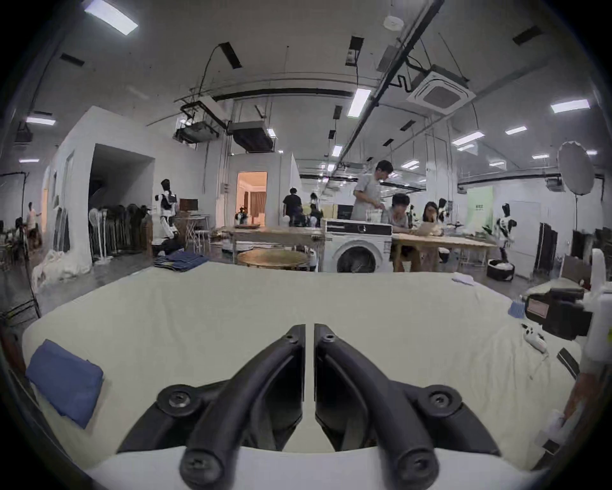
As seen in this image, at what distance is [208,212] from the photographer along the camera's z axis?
17.884ft

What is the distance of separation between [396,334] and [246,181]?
23.362 feet

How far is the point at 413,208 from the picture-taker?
624.6 centimetres

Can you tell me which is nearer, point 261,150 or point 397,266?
point 397,266

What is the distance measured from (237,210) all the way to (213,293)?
6327 millimetres

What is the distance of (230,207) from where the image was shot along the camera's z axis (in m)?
6.20

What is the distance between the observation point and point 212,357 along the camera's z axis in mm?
310

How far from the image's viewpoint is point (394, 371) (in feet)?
0.98

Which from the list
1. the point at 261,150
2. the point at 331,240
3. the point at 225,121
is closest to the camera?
the point at 331,240

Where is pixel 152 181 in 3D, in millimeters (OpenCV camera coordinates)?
(-3925, -1619, 3346)

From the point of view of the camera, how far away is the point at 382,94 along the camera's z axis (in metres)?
2.76

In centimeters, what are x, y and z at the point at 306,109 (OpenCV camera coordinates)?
(0.6, -529.6, 580.7)

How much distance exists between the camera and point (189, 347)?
12.62 inches

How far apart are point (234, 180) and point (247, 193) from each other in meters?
0.75

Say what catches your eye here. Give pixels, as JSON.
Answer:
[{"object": "folded dark blue garment", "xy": [64, 380]}]

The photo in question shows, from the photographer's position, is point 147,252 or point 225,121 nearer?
point 147,252

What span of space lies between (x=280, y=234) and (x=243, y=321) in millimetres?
1100

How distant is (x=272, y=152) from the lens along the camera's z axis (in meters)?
5.93
